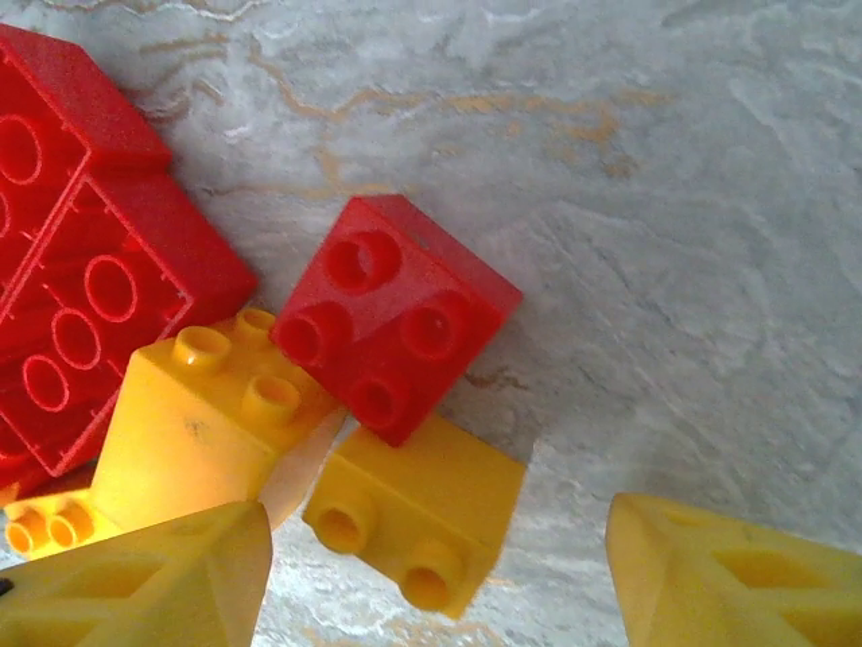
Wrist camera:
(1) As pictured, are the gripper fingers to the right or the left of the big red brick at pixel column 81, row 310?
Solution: Right
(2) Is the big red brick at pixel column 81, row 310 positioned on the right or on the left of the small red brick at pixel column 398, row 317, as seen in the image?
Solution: Left
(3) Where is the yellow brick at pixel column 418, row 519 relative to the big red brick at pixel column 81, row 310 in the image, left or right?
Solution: Right
